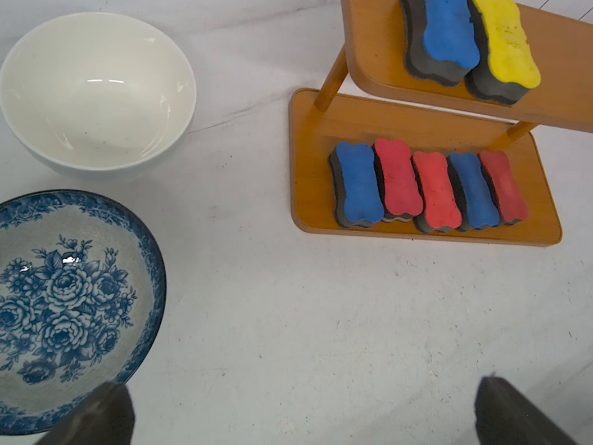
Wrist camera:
Along the gripper's pointing direction, would the blue foam eraser @ (x=444, y=18) lie beyond a 410 millimeters advance? Write 1 for yes and 0 for no.
0

can u tell if the plain white bowl @ (x=95, y=91) is left or right of gripper
left

How big is the gap between the gripper tips and the yellow foam eraser @ (x=502, y=39)? A rough figure will do.
approx. 225 millimeters

Please report the distance between the fingertips and the blue-flowered porcelain bowl @ (x=38, y=308). A rough figure will do.
approx. 216 millimeters

Is the tool tip left of the blue foam eraser @ (x=444, y=18)? Write 1 for yes and 0 for no.
1

if the hand moves 170 millimeters straight ahead, does it still fall short of the plain white bowl @ (x=95, y=91)
Write 1 for yes and 0 for no.
1

